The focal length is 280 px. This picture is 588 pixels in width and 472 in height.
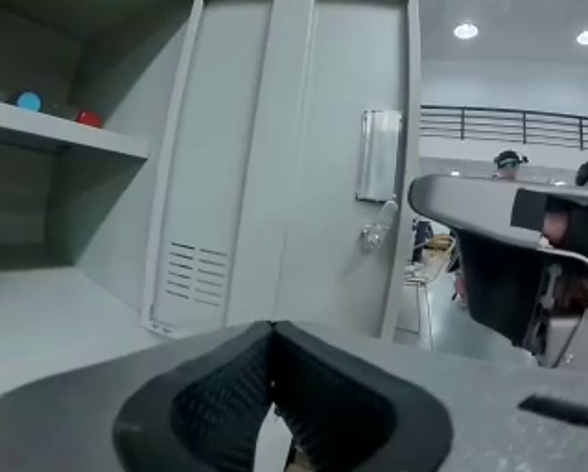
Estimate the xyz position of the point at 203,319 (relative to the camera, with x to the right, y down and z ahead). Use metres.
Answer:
(-0.097, 0.094, 0.295)

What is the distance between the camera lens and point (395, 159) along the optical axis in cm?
25.5

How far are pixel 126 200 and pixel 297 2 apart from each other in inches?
12.75

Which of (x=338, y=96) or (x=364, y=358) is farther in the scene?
(x=338, y=96)

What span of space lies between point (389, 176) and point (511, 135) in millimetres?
6550

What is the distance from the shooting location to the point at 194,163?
0.282m

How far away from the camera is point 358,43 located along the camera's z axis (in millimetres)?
248

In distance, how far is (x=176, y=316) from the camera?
0.303 metres

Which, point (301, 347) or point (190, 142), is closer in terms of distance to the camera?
point (301, 347)

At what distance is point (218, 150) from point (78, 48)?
0.511 m

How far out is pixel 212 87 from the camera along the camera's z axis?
10.63 inches

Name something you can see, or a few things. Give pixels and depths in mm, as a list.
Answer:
- latch (371, 240): 263 mm

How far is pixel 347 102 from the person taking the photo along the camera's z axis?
257 millimetres

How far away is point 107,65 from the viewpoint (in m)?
0.362

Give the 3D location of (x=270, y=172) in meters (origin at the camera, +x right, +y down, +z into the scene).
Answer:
(-0.023, -0.061, 0.263)

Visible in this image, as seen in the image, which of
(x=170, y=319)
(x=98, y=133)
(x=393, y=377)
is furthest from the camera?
(x=170, y=319)

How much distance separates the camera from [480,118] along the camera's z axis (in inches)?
195.96

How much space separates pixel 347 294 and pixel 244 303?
0.334ft
